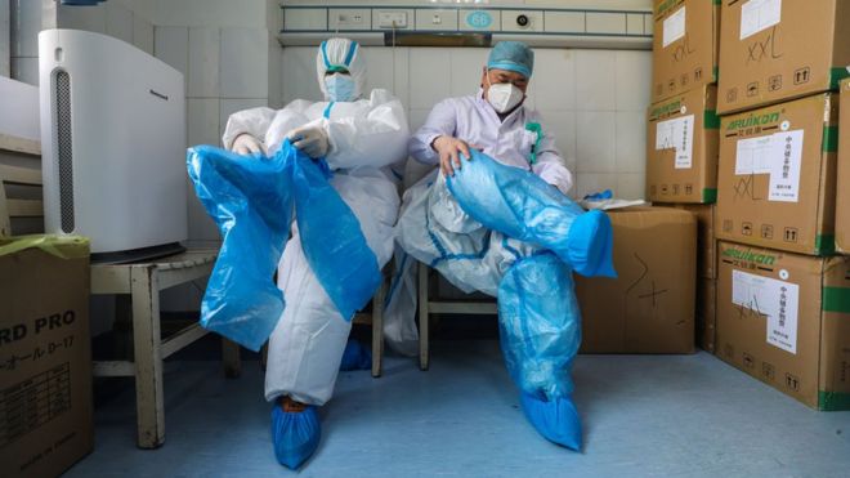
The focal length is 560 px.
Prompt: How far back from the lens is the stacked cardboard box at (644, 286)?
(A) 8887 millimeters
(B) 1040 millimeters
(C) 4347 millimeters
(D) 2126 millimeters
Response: (D)

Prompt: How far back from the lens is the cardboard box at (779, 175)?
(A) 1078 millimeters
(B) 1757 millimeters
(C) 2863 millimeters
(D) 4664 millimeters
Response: (B)

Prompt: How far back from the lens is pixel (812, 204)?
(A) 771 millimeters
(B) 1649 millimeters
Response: (B)

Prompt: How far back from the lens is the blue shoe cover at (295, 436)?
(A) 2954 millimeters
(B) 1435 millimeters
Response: (B)

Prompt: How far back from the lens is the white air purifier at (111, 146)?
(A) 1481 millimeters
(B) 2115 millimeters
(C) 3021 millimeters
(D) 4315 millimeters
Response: (A)

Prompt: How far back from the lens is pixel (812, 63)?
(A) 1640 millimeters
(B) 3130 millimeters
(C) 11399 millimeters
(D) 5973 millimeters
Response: (A)

